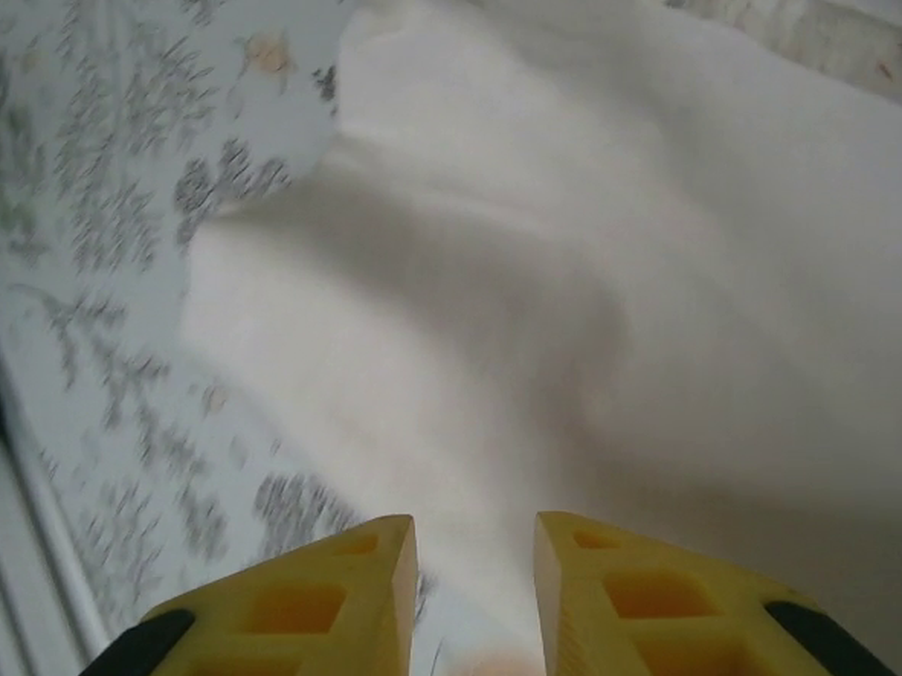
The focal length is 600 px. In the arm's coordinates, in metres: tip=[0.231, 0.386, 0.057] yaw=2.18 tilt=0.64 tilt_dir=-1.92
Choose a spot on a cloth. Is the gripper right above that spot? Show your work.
Cloth: pixel (608, 264)
Where the gripper would land: (532, 498)
Error right in the picture ≈ 0.015 m
Error up in the picture ≈ 0.048 m
Picture right, in the arm's axes = (cos(yaw), sin(yaw)) = (cos(2.18), sin(2.18)) = (-0.572, 0.820)
Picture up, in the arm's axes = (-sin(yaw), cos(yaw)) = (-0.820, -0.572)
Move = error right × picture right + error up × picture up = 0.015 × (-0.572, 0.820) + 0.048 × (-0.820, -0.572) = (-0.048, -0.015) m
New position = tip + move = (0.231, 0.386) + (-0.048, -0.015) = (0.183, 0.371) m
Length of the move = √((-0.048)² + (-0.015)²) = 0.050 m
Lined up (within 0.02 m)? 0.050 ≥ 0.02, so no
